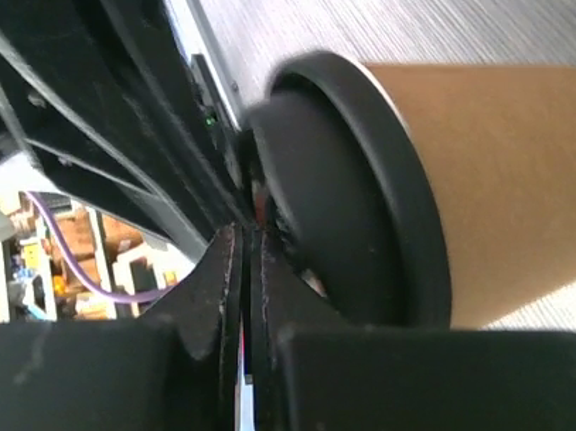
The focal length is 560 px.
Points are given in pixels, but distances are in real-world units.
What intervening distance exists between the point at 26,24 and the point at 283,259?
80 mm

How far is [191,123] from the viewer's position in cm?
15.1

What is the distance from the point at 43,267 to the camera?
12.168 feet

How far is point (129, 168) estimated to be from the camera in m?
0.15

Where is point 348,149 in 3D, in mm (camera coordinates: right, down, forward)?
(14, -15, 127)

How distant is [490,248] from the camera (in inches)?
5.07

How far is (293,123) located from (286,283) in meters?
0.05

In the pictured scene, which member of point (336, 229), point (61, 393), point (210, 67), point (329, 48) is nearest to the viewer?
point (61, 393)

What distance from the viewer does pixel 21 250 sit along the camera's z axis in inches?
148.07

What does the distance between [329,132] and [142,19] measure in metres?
0.06

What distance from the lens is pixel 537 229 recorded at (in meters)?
0.14

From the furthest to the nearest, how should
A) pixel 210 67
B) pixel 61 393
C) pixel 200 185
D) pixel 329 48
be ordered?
pixel 210 67 > pixel 329 48 > pixel 200 185 > pixel 61 393

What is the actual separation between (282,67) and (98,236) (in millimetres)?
3930

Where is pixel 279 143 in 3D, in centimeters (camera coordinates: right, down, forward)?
(-0.2, -1.7, 13.2)

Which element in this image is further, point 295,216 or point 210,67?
point 210,67

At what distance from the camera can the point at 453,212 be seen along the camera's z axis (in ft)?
0.40

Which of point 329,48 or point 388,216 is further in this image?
point 329,48

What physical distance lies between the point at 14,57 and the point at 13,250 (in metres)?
4.09

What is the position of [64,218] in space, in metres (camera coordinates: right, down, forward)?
(-1.603, 0.021, 3.905)

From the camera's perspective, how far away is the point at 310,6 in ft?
1.09

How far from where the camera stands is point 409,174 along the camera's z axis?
0.12 metres

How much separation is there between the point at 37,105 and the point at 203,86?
0.43 metres

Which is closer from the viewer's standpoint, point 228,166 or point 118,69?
point 118,69
